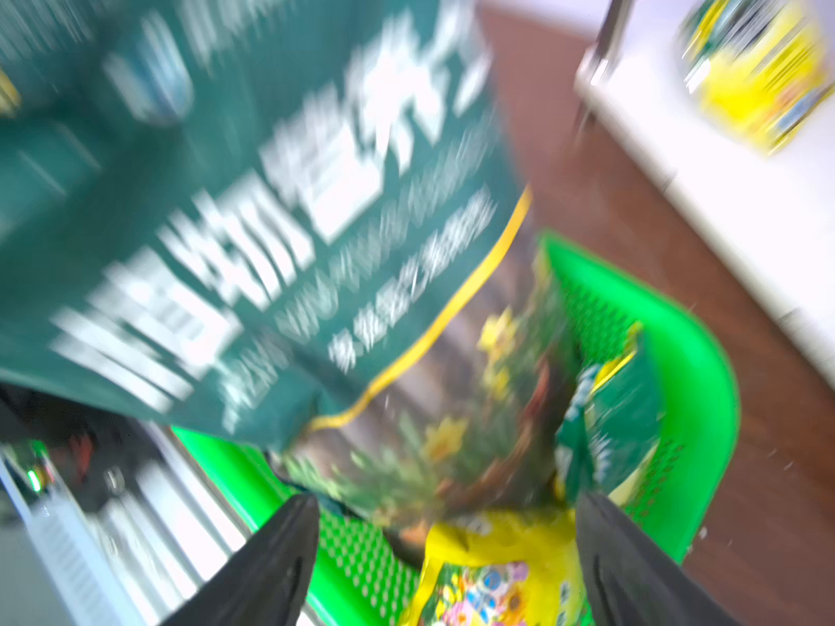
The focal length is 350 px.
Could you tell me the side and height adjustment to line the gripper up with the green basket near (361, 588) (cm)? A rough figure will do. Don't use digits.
left four centimetres and down fourteen centimetres

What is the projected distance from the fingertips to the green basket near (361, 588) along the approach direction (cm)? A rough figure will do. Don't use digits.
five centimetres

